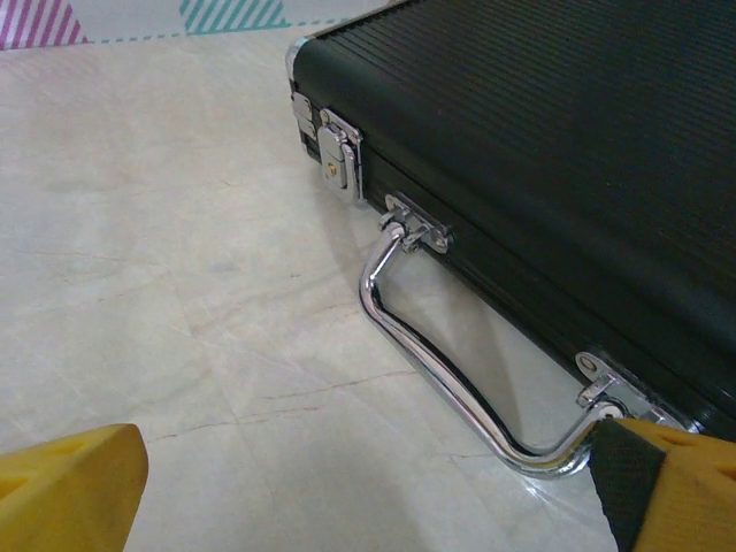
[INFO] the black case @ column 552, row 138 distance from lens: 14.9cm
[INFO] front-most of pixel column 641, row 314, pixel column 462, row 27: pixel column 641, row 314
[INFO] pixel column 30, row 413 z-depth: 17.0cm
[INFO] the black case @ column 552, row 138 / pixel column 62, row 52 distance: 39.8cm
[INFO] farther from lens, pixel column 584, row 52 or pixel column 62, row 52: pixel column 62, row 52
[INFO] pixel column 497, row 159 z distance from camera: 14.5cm
